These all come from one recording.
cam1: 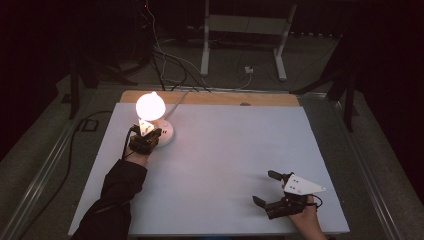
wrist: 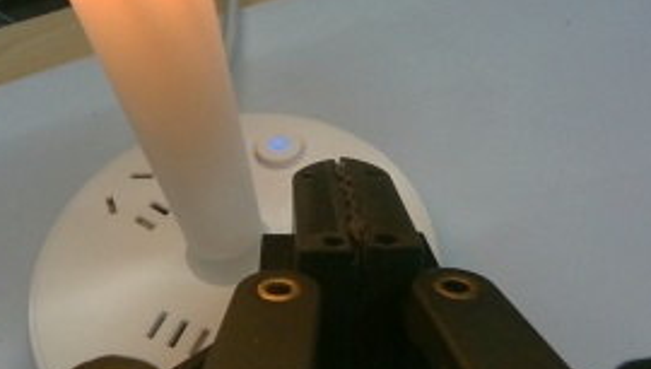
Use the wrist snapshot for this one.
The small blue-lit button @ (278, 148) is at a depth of 168 mm.
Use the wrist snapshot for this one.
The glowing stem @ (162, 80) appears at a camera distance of 91 mm.
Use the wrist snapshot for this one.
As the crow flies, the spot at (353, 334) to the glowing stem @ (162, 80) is 54 mm.
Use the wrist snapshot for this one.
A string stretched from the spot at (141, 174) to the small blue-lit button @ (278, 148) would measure 46 mm.
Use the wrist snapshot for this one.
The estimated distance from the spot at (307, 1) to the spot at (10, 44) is 184 mm.
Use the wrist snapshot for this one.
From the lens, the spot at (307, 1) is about 285 mm away.
